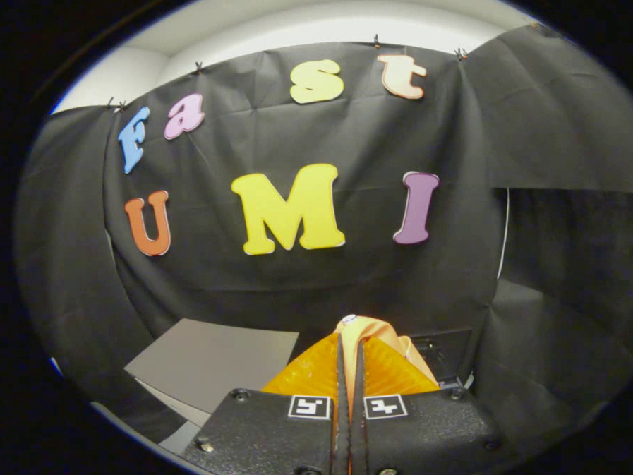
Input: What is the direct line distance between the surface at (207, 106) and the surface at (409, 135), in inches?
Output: 23.8 inches
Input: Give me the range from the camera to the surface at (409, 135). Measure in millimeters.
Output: 538 millimeters
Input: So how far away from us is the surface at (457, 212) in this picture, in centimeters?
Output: 60.9 centimeters
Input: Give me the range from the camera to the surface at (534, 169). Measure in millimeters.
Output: 417 millimeters
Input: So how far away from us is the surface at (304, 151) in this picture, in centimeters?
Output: 56.9 centimeters
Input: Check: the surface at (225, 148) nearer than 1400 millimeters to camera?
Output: yep
